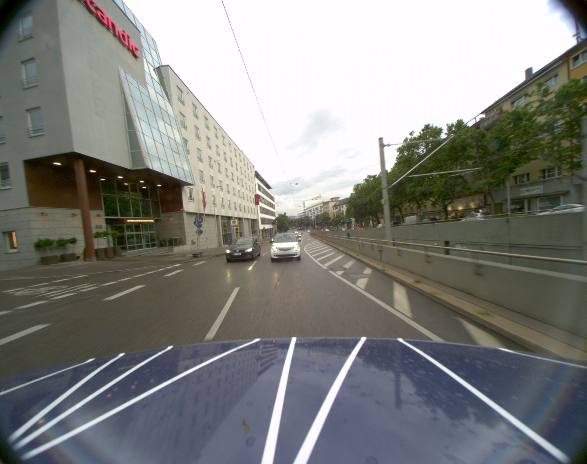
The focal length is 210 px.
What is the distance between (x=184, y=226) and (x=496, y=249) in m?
26.0

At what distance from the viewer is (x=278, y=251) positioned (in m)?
11.1

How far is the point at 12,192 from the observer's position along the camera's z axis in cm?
1275

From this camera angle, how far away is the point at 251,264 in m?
11.5

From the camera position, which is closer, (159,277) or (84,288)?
(84,288)

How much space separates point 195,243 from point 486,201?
4698 centimetres

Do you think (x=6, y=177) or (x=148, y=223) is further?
(x=148, y=223)

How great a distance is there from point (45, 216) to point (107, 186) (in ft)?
24.9

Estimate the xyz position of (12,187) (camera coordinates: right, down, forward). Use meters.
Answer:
(-17.41, -2.87, 12.72)

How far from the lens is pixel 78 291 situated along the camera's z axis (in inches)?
272

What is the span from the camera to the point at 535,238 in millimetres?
10228

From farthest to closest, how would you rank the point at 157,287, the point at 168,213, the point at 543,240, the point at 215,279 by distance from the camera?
the point at 168,213 > the point at 543,240 > the point at 215,279 > the point at 157,287

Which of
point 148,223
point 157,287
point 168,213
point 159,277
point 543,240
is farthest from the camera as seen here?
point 168,213

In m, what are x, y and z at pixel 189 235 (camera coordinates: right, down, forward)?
(-12.14, 0.14, 23.86)

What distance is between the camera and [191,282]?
7.63 m

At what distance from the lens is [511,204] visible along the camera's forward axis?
32.4 metres

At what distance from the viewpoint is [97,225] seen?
16.1 meters

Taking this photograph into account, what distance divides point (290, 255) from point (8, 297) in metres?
9.90

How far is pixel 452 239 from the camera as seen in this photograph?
629 inches

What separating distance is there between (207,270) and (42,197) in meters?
12.9

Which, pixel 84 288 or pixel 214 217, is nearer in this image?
pixel 84 288

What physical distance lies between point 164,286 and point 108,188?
20.5 meters

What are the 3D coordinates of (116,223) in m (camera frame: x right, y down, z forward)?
(-15.56, -0.98, 18.02)
